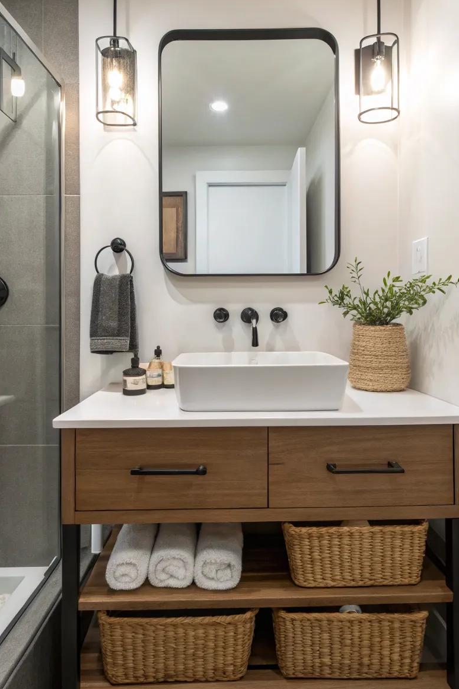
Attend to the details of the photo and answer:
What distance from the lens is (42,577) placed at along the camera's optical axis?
1541 mm

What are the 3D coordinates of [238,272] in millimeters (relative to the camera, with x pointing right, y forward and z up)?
(32, 1666, 263)

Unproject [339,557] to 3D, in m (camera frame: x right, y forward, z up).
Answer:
(0.28, 1.21, -0.54)

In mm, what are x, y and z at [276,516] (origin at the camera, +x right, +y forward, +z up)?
(119, 1179, -428)

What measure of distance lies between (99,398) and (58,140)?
945mm

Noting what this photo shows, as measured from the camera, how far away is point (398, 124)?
5.38ft

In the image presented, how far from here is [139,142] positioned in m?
1.67

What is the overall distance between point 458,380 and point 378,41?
45.7 inches

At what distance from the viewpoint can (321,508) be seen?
1.18 metres

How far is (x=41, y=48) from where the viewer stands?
1.66 metres

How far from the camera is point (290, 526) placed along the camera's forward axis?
3.97 ft

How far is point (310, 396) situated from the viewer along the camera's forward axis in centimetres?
118

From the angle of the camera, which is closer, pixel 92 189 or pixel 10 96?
pixel 10 96

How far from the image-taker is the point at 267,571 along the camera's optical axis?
1331 millimetres

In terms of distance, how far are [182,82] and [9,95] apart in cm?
59

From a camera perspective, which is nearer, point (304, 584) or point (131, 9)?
point (304, 584)

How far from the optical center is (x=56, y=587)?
4.89ft

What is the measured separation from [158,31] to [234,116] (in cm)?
43

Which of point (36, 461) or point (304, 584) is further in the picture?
point (36, 461)

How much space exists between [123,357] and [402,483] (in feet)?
3.42

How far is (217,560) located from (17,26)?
166 cm
